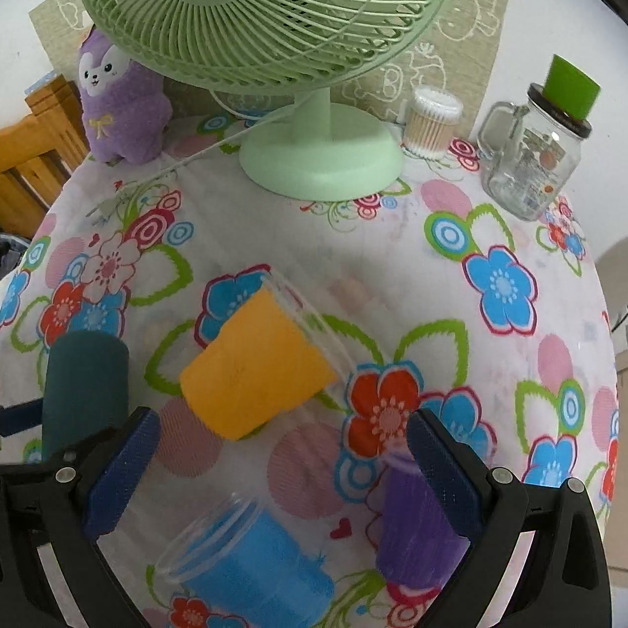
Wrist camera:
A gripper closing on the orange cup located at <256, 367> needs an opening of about 6.1 centimetres.
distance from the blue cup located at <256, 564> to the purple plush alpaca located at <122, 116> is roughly 41.3 centimetres
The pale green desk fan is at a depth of 25.7 centimetres.
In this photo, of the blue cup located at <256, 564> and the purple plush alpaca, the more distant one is the purple plush alpaca.
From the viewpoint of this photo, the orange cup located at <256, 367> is 14.7 centimetres away.
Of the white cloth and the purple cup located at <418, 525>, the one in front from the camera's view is the purple cup.
